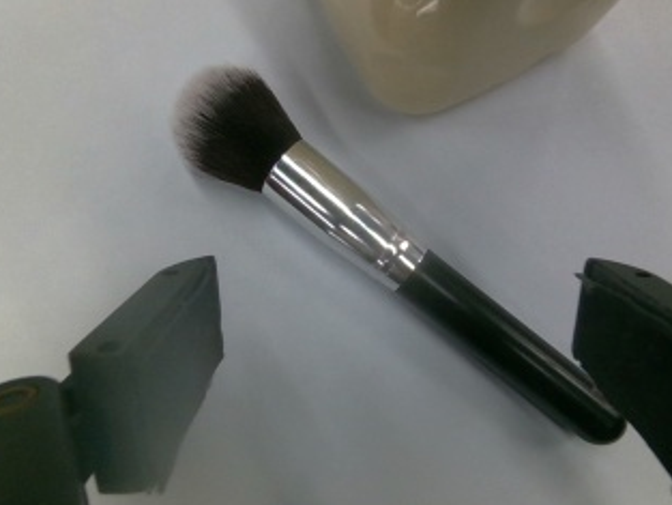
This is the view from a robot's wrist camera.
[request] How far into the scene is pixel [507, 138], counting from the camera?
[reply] 15.1 cm
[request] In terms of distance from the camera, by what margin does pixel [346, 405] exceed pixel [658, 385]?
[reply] 7.6 cm
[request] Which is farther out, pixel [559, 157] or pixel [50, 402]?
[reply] pixel [559, 157]
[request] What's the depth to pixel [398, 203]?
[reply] 15.2 cm
